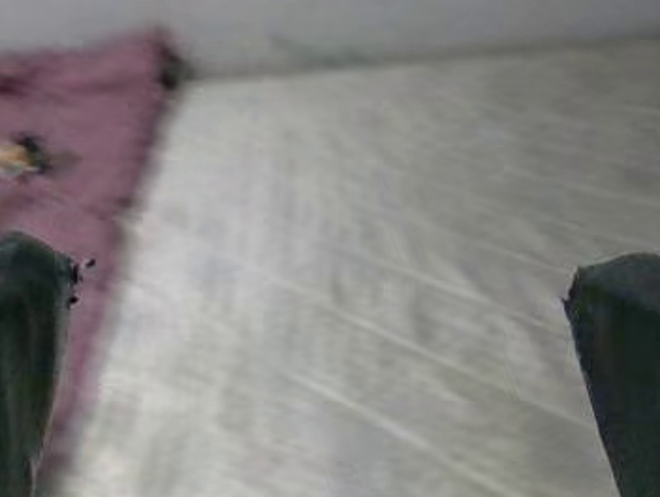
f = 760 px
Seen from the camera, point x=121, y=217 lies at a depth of 94.1cm.
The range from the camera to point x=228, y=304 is 77.6cm.
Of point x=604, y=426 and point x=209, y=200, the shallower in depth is point x=604, y=426.
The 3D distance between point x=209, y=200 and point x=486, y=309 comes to 40.5cm.
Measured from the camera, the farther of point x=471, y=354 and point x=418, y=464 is point x=471, y=354.
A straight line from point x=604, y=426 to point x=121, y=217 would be 89.4cm long.
